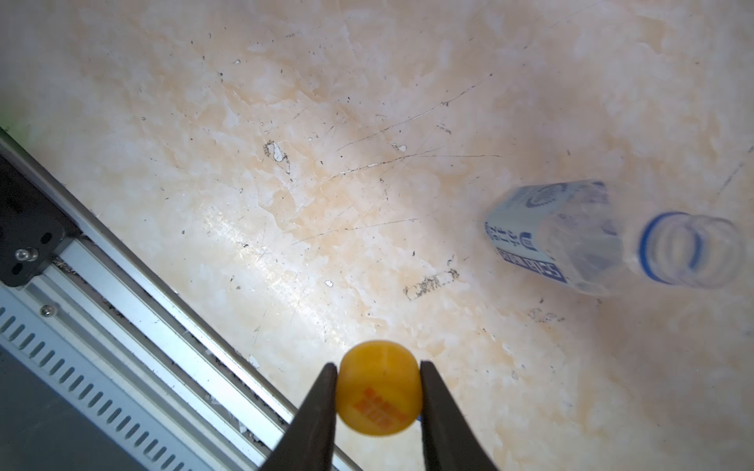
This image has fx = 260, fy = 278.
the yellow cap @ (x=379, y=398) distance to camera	0.08 m
